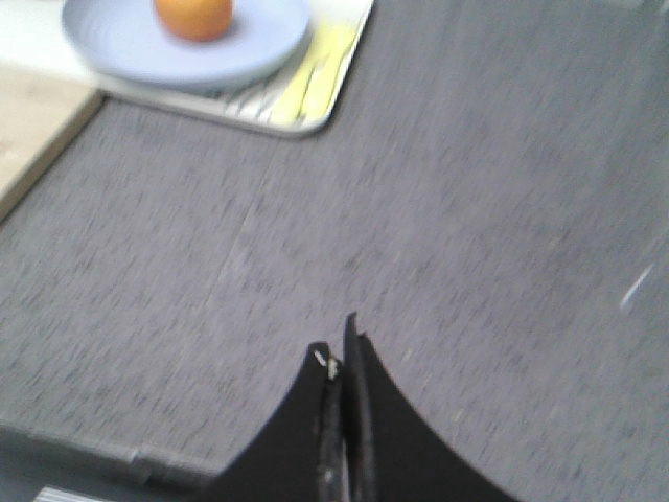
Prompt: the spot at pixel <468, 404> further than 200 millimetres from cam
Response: Yes.

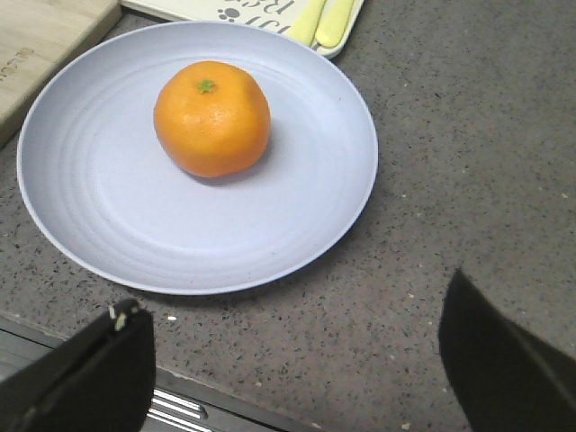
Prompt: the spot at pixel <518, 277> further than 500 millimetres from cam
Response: No.

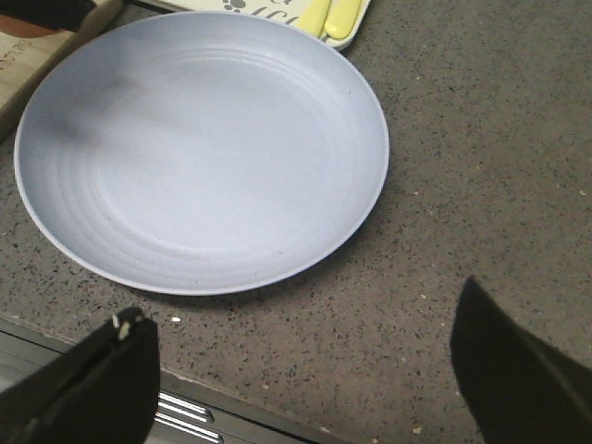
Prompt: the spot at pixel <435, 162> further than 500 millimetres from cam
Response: No.

